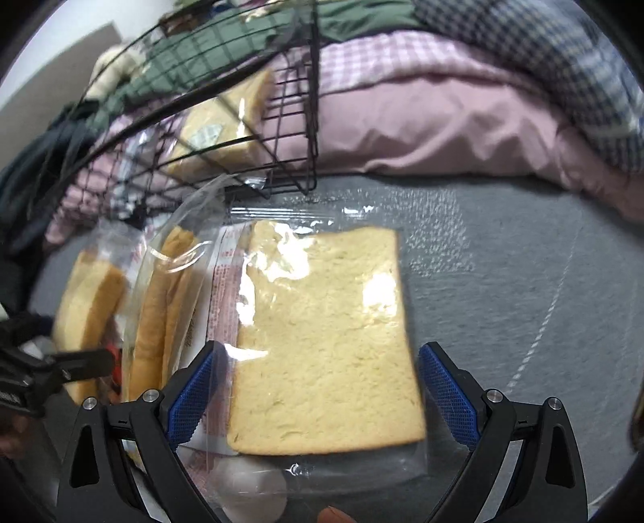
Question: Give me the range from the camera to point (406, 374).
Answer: 9.5 centimeters.

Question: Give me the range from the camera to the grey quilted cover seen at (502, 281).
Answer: 12.0 centimeters.

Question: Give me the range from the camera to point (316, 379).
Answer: 9.8 centimeters.

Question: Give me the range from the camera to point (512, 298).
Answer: 11.4 centimeters.

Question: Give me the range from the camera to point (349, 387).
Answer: 9.5 centimeters.

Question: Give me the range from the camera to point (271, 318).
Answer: 11.4 centimeters.

